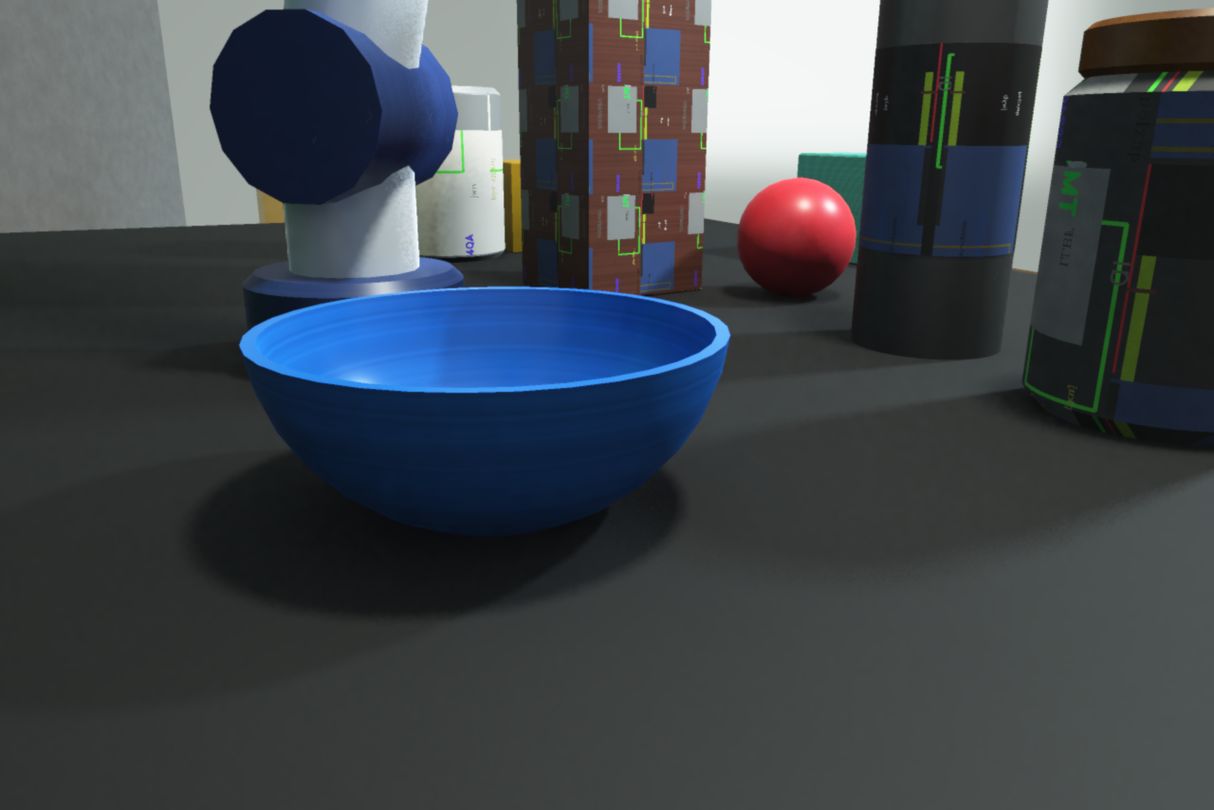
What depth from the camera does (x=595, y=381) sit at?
0.535ft

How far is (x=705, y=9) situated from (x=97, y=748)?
1.400 ft

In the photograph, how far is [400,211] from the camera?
0.321 metres

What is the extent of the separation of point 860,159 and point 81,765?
54.8cm

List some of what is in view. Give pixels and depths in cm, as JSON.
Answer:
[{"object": "bowl", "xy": [488, 432], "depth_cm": 16.0}]

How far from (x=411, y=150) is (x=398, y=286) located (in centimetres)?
4.8

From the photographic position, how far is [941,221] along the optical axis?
0.337 m

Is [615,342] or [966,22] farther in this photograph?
[966,22]

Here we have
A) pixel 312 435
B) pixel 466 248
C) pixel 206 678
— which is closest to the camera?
pixel 206 678

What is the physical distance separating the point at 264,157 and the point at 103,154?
4699 millimetres

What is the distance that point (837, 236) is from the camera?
449mm

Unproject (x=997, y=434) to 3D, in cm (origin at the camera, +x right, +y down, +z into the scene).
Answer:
(11.5, 0.9, 26.5)

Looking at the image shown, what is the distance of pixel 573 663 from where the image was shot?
0.151 metres

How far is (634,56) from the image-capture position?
0.439 metres

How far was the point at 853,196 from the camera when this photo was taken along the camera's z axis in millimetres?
586

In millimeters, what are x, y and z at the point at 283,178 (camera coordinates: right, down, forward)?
(-107, -75, 297)

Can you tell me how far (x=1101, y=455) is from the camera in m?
0.249

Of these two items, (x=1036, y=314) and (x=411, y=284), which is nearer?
(x=1036, y=314)
